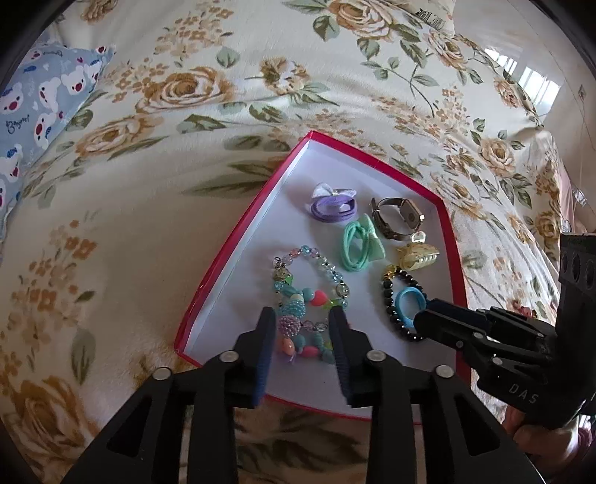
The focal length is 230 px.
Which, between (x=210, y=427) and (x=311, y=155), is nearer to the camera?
(x=210, y=427)

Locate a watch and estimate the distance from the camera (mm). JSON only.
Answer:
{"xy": [398, 216], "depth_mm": 257}

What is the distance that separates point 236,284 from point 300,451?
5.05 inches

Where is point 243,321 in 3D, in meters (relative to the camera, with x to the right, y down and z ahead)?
(-0.038, 0.044, 0.142)

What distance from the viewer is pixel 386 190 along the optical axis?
0.280m

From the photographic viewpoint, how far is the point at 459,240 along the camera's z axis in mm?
275

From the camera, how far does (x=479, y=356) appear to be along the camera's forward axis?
9.1 centimetres

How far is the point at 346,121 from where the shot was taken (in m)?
0.376

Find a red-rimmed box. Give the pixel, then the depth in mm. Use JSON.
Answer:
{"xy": [238, 238], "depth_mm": 154}

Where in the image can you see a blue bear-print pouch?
[40,100]

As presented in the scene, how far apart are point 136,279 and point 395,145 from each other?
44.3 cm

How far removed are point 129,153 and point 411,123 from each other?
574 millimetres

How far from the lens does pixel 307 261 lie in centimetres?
18.4

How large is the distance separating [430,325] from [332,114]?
406mm

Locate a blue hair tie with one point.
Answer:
(408, 298)

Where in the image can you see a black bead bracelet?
[389,298]

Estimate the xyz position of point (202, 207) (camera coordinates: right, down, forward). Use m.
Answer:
(-0.089, -0.043, 0.189)

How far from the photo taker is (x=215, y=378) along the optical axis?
6.5cm

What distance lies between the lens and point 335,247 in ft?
0.659

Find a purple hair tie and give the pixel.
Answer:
[331,205]

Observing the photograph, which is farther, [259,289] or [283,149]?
[283,149]

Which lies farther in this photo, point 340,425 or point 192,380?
point 340,425

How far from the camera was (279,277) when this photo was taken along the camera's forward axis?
0.166m
